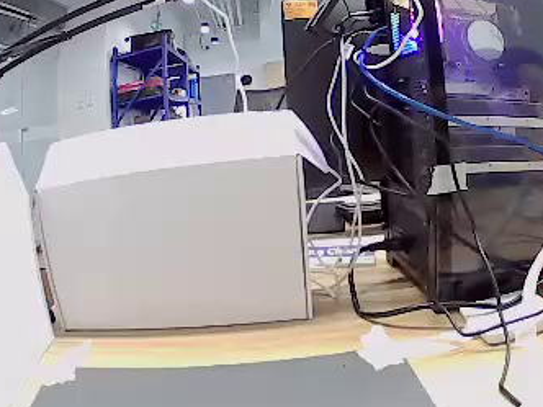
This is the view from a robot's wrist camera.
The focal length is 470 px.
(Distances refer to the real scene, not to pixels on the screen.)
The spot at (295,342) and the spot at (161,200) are 0.213 metres apart.
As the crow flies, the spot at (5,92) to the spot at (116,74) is 1.398 metres.
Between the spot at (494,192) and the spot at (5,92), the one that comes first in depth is the spot at (494,192).
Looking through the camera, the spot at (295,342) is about 0.485 metres away.
